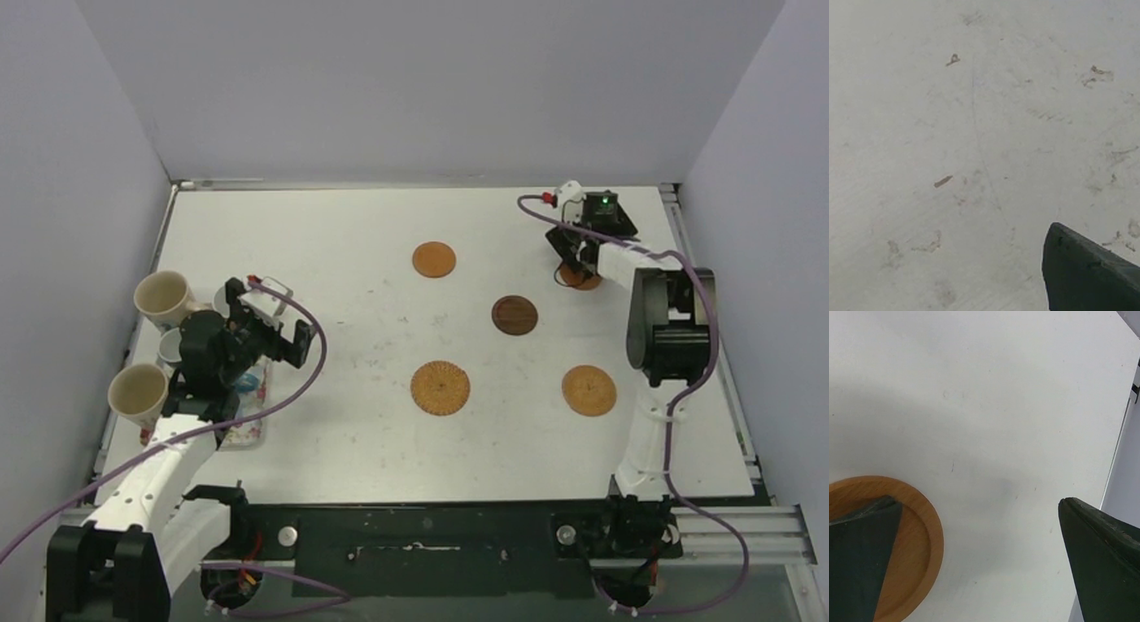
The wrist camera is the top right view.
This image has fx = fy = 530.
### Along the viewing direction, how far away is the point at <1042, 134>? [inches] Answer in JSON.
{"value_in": 13.3}

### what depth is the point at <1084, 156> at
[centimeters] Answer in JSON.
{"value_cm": 33.0}

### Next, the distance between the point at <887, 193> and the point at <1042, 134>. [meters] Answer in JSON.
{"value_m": 0.103}

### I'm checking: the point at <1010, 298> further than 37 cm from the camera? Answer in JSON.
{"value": false}

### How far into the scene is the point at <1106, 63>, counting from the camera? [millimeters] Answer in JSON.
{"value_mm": 362}

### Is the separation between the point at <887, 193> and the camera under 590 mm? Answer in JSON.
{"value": true}

